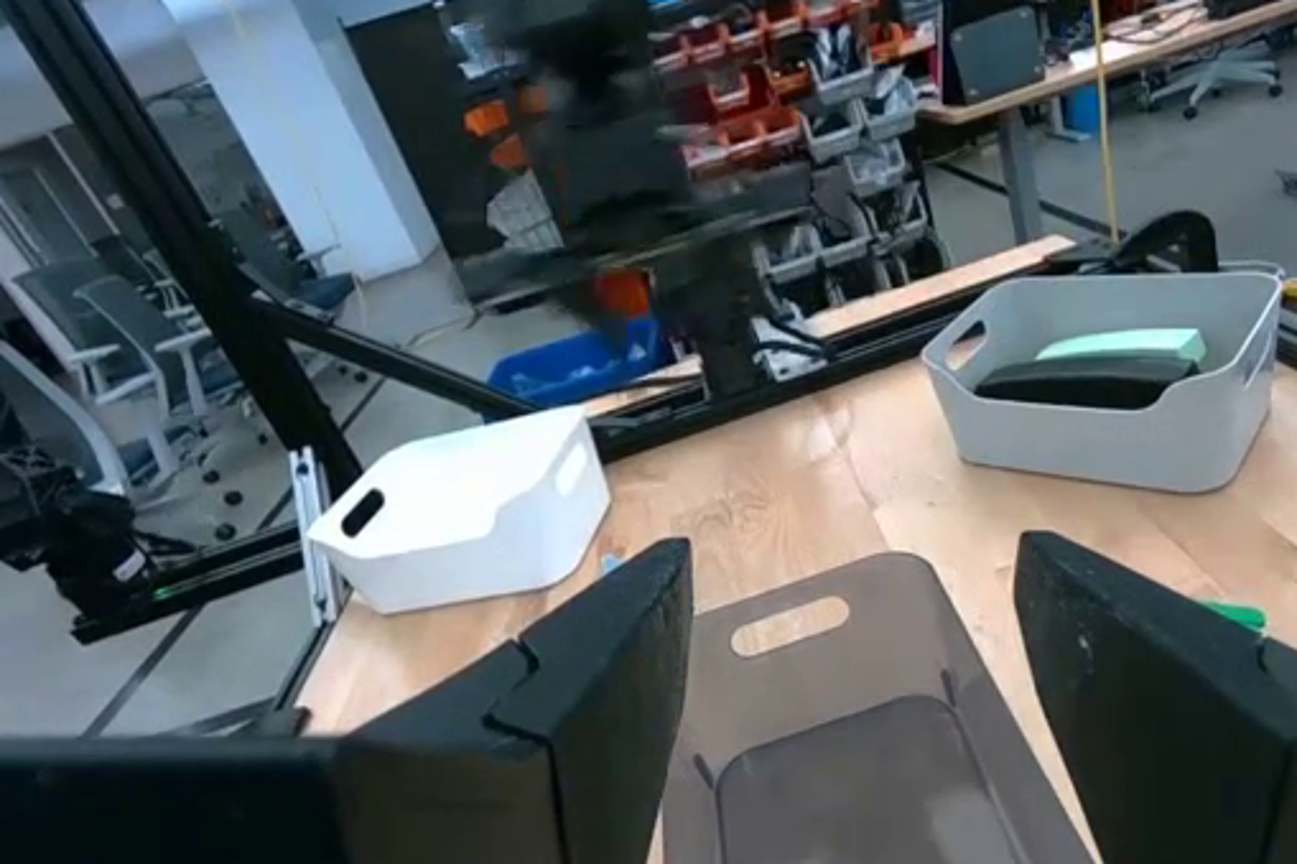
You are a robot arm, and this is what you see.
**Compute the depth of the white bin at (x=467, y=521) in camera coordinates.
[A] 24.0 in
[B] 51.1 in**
A

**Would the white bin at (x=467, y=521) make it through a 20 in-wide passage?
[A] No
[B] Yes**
B

